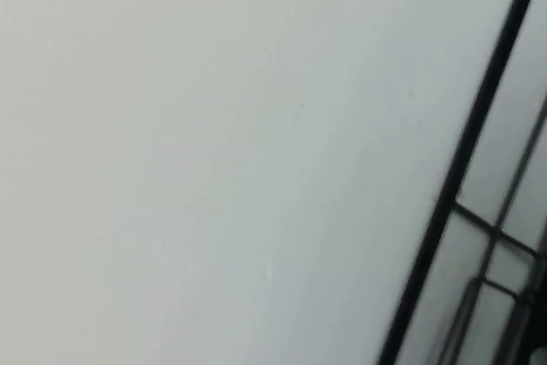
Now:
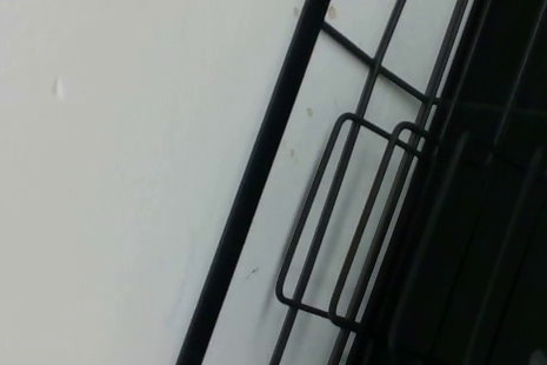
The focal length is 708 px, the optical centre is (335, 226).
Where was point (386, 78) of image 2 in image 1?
[504, 240]
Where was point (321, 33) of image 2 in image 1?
[452, 211]
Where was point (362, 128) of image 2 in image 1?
[483, 285]
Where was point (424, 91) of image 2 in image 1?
[537, 248]
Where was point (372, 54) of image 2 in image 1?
[493, 223]
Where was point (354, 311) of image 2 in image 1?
out of view
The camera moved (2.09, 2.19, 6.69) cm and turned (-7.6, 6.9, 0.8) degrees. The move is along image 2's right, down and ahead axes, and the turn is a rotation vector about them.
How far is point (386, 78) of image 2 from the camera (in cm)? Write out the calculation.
Same point in image 1: (504, 240)
Lens distortion: small
With the camera's turn undone = (504, 240) rotated by (7.6, -6.9, -0.8) degrees = (416, 145)
Parallax in y = 145 − 78 = 67 px
Pixels from centre = 145 − 226 = -81 px
Depth = (focal length × move down − pixels from centre × move ahead) ÷ parallax = (708 × 2.19 − (-81) × 6.69) ÷ 67 = (1550.52 − (-541.89)) ÷ 67 = 2092.41 ÷ 67 = 31.2 cm
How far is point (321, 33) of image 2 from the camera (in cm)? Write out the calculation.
Same point in image 1: (452, 211)
Lens distortion: small
With the camera's turn undone = (452, 211) rotated by (7.6, -6.9, -0.8) degrees = (366, 116)
Parallax in y = 116 − 33 = 83 px
Pixels from centre = 116 − 226 = -110 px
Depth = (focal length × move down − pixels from centre × move ahead) ÷ parallax = (708 × 2.19 − (-110) × 6.69) ÷ 83 = (1550.52 − (-735.9)) ÷ 83 = 2286.42 ÷ 83 = 27.5 cm
